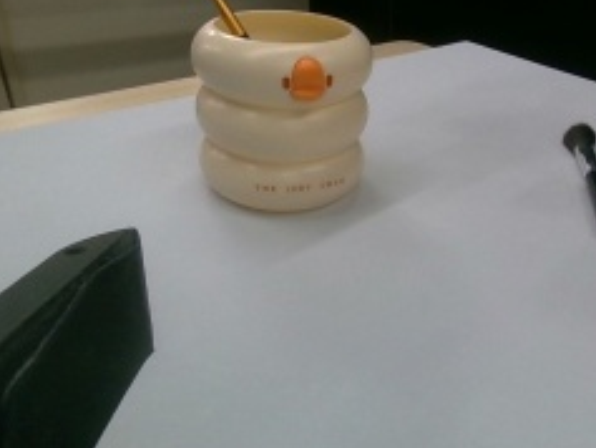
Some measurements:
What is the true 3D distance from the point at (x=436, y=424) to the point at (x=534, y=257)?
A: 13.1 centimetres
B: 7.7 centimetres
A: 13.1 centimetres
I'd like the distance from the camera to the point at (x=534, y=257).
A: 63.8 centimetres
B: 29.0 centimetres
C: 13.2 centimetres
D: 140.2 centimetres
B: 29.0 centimetres
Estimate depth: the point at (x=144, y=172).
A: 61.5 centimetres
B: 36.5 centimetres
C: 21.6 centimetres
B: 36.5 centimetres
